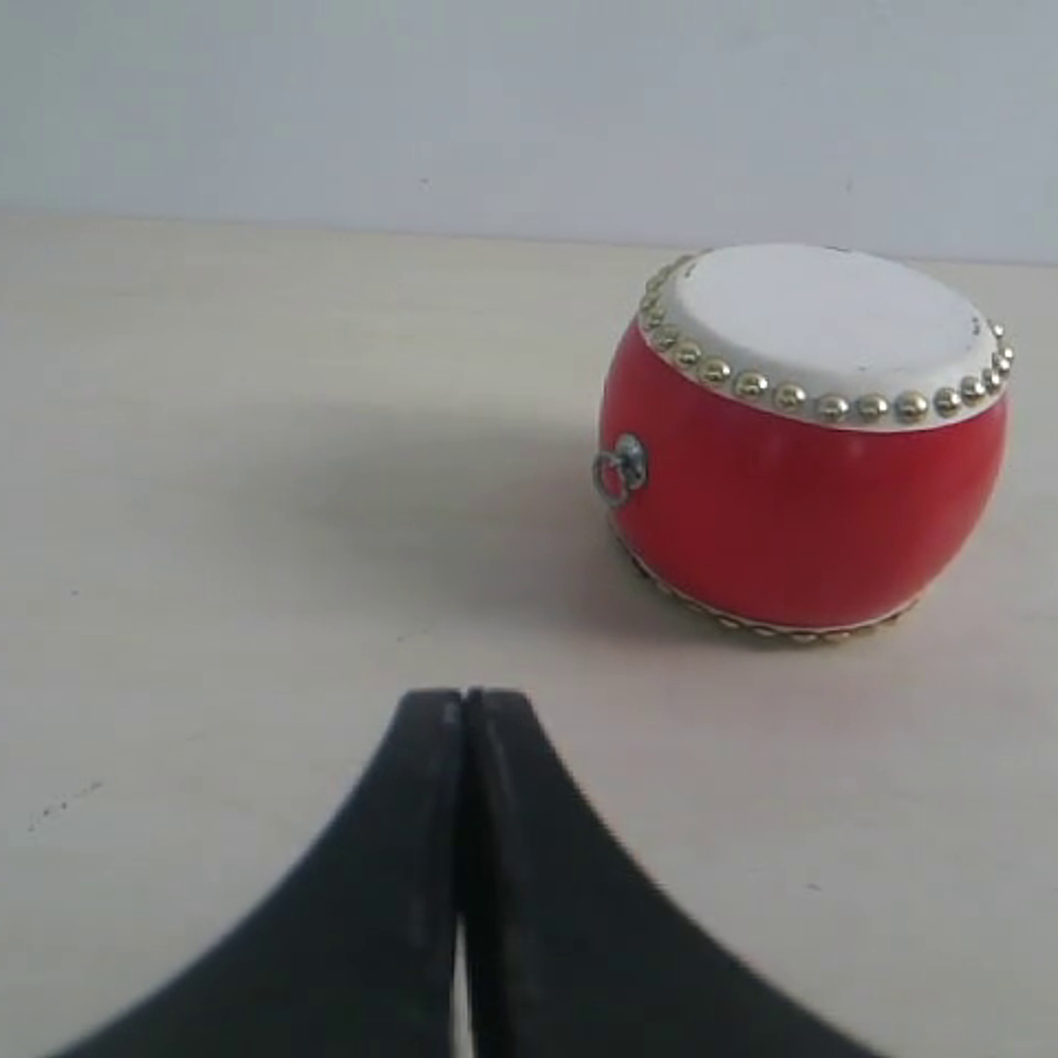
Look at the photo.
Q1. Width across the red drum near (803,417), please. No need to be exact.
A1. 13 centimeters

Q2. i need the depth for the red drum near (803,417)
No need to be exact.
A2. 33 centimeters

